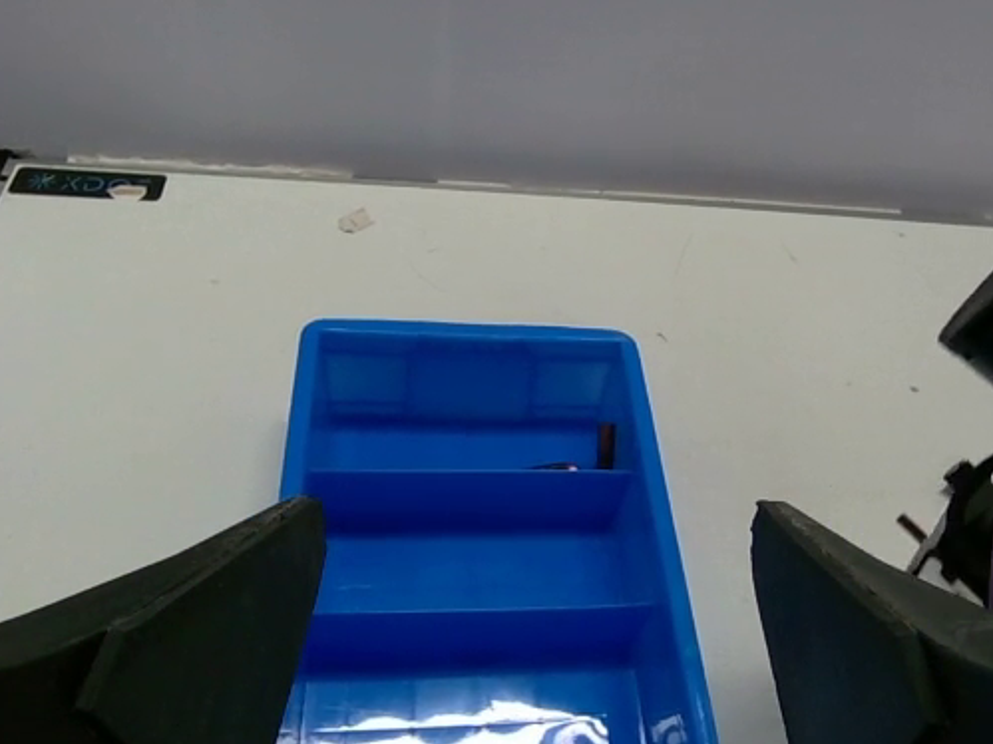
Q1. How far forward until the jaws are level with the bright blue plastic compartment bin @ column 500, row 729, in inches? Just the number.
A1. 2.2

Q2. side-to-side offset of the bright blue plastic compartment bin @ column 500, row 729 from fingertips
(Unit: inches)
A2. left 1.1

